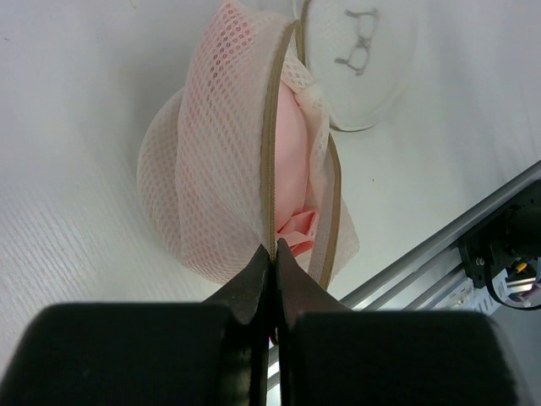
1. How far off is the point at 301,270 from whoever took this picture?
106 mm.
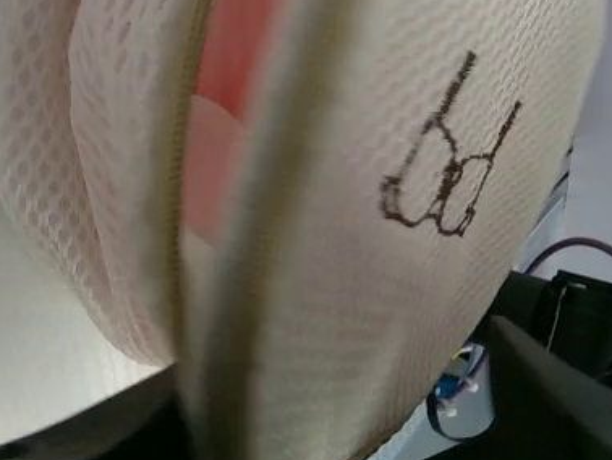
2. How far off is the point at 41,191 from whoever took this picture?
176 mm.
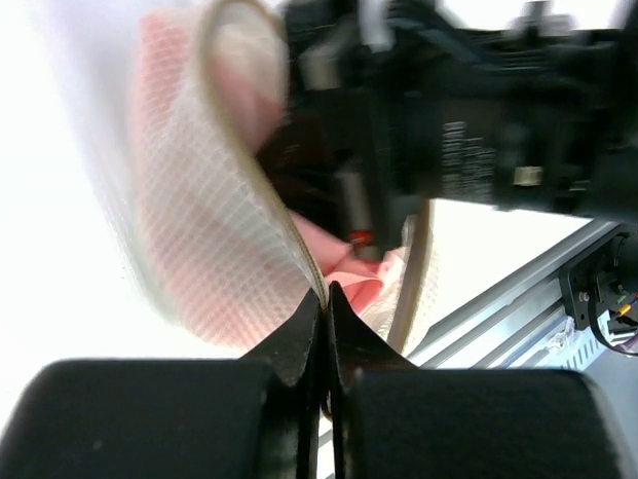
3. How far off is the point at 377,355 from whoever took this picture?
82 mm.
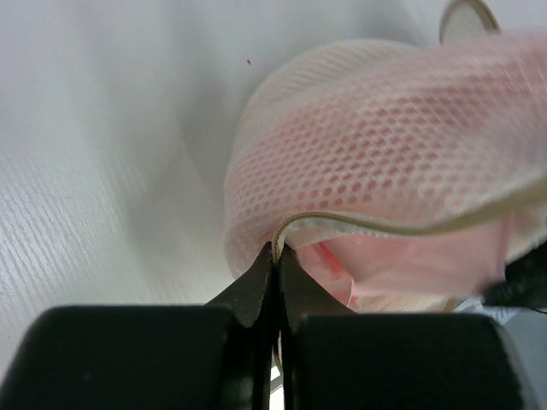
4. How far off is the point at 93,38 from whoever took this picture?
187 mm.
